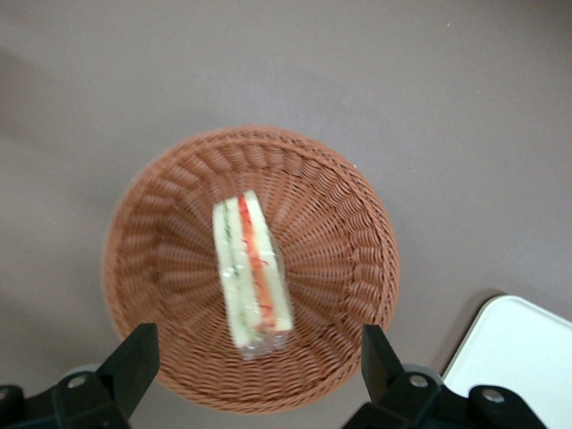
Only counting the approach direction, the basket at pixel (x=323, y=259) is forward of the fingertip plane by 21.7 centimeters.
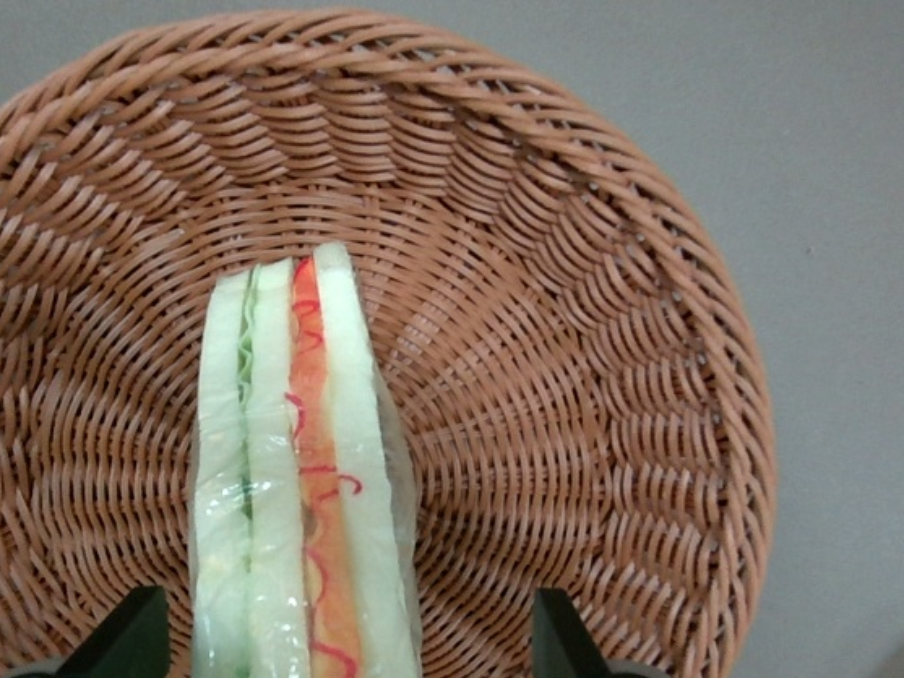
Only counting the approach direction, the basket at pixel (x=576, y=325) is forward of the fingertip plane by 7.7 centimeters.
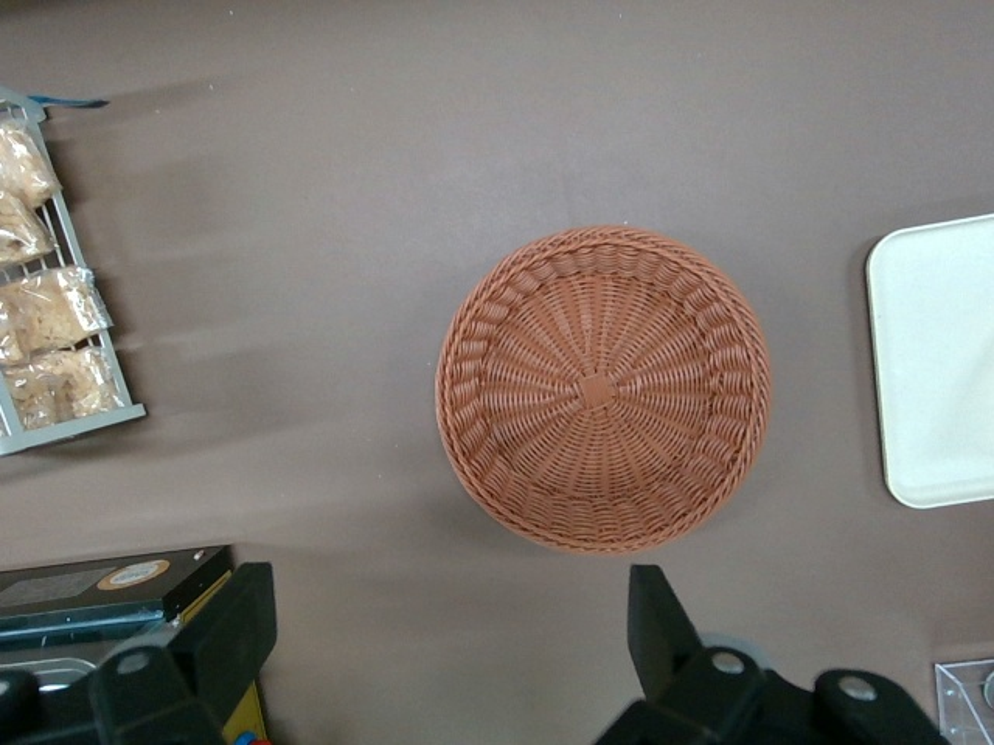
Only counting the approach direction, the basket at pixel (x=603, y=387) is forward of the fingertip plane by 40.6 centimeters.
